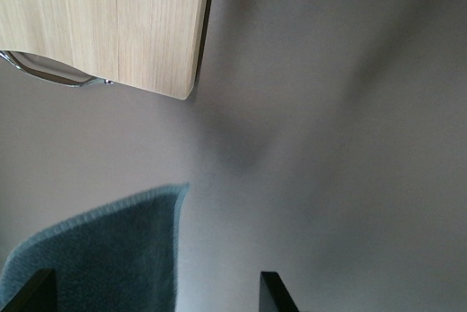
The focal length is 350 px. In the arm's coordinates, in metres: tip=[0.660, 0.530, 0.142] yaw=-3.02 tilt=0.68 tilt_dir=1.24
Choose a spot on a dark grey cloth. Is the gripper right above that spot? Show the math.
Dark grey cloth: at (113, 254)
Going straight down, the gripper lands at: (227, 116)
Offset right in the image ≈ -0.029 m
Offset up in the image ≈ -0.004 m
Image right, in the arm's axes = (cos(yaw), sin(yaw)) = (cos(-3.02), sin(-3.02)) = (-0.993, -0.121)
Image up, in the arm's axes = (-sin(yaw), cos(yaw)) = (0.121, -0.993)
Move = offset right * image right + offset up * image up = -0.029 * (-0.993, -0.121) + (-0.004) * (0.121, -0.993) = (0.028, 0.007) m
New position = tip + move = (0.660, 0.530) + (0.028, 0.007) = (0.688, 0.537) m
Distance to move = sqrt(0.028^2 + 0.007^2) = 0.029 m
Lined up (within 0.02 m)? 0.029 >= 0.02, so no
